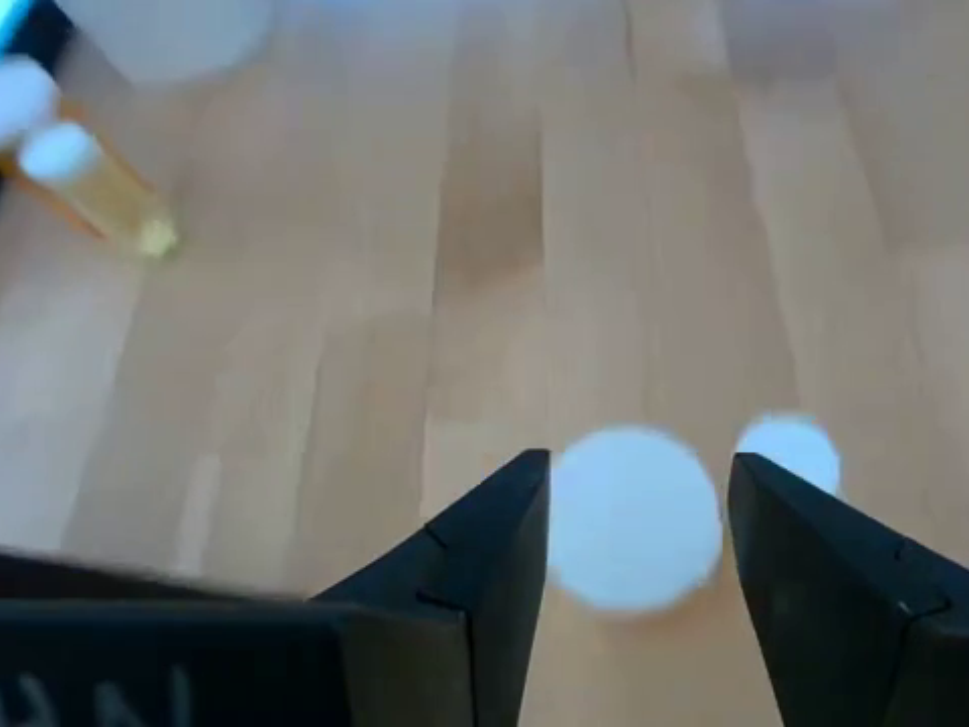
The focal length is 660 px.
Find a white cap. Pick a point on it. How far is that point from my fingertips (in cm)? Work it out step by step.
Where the fingertips would meet: pixel (643, 483), depth ≈ 11.0 cm
White cap: pixel (634, 530), depth ≈ 15.5 cm
Forward = object depth − fingertip depth = 15.5 − 11.0 = 4.5 cm
Right of the fingertips ≈ 0.2 cm
Down from the fingertips ≈ 1.9 cm
Total distance = √(forward² + right² + down²) = √(4.5² + 0.2² + 1.9²) = 4.9 cm
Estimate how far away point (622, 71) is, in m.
0.32
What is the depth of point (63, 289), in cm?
30.5
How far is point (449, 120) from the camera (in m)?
0.32
